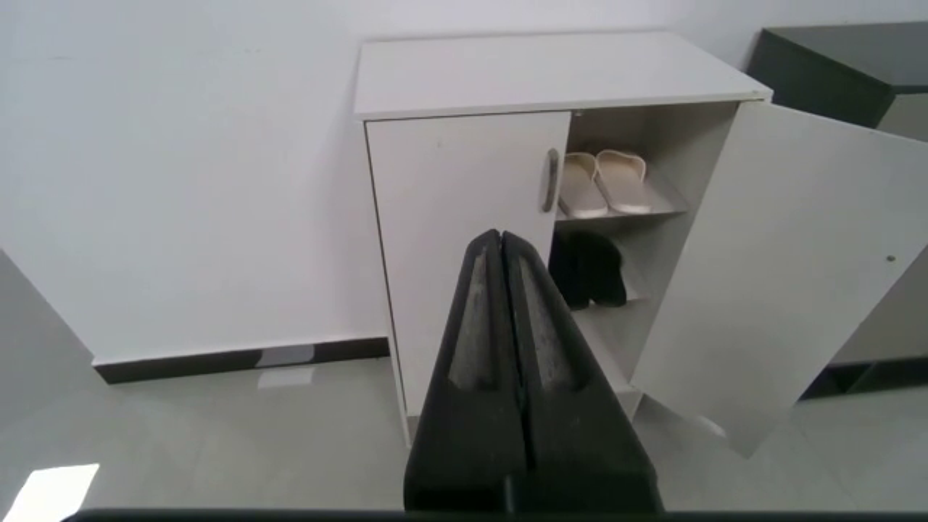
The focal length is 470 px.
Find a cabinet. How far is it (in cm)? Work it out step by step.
Position in the image: (551, 73)
Edges: (377, 208), (908, 263)
Apparent span = √((908 - 377)² + (263 - 208)²) = 534 px
True span ≈ 69.7 cm
Depth = focal length × true span / apparent span = 470 × 69.7 / 534 = 61.3 cm
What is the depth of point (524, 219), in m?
0.72
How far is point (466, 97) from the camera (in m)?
0.60
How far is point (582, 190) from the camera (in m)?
0.79
